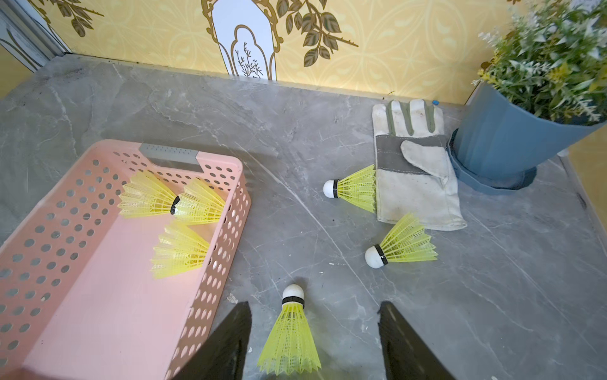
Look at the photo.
[request] How far away does the shuttlecock near <291, 339> sit from the point where this was shot?
[reply] around 22.5 cm
[request] How far away does the glove near <413, 177> sit from the point where this was shot?
[reply] around 36.0 cm
[request] How far away does the potted plant near <499, 148> sit from the point where this was shot?
[reply] around 29.7 cm
